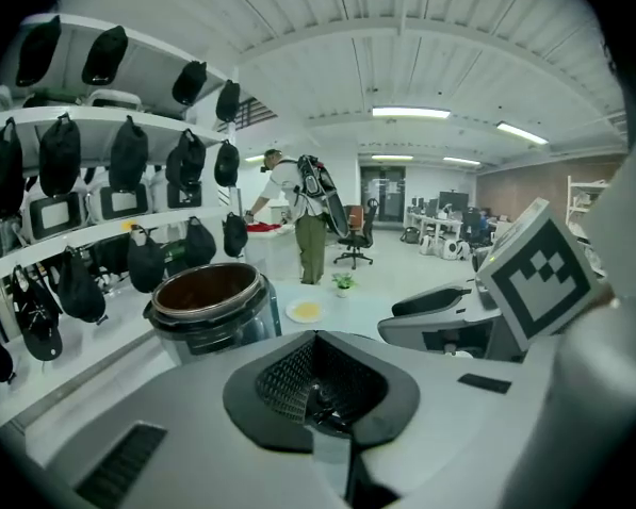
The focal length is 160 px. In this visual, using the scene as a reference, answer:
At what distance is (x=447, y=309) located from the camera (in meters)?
0.111

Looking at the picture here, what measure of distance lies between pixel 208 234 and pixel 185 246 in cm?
11.9

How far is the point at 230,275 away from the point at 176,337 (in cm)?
21.3

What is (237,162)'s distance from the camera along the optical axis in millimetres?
741

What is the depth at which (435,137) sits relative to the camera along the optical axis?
115.63 inches

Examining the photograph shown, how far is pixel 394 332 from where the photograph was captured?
0.451 feet

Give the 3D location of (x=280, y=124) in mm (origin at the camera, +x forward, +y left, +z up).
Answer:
(3112, 863, 3091)

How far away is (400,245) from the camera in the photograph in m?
3.787

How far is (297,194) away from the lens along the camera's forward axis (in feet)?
4.391

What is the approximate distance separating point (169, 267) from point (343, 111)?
11.894 feet

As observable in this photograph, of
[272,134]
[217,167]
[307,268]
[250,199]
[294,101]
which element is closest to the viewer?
[217,167]

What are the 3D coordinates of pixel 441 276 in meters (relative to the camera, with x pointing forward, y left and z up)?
(2.156, -1.915, -0.347)

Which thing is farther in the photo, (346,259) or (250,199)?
(250,199)

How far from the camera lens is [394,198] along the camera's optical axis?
4.740 m

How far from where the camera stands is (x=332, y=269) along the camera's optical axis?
2.555m

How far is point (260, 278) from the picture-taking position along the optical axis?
32.3 centimetres

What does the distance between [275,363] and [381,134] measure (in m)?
4.675

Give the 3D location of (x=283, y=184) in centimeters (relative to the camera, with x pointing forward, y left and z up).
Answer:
(131.9, 29.6, 61.1)

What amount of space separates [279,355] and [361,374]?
0.041 meters

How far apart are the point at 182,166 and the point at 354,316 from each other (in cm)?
88.7

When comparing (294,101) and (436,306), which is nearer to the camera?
(436,306)

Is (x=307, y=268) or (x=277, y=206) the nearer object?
(x=307, y=268)

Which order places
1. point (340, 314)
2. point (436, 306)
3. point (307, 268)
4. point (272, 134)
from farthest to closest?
point (272, 134) > point (307, 268) > point (340, 314) > point (436, 306)
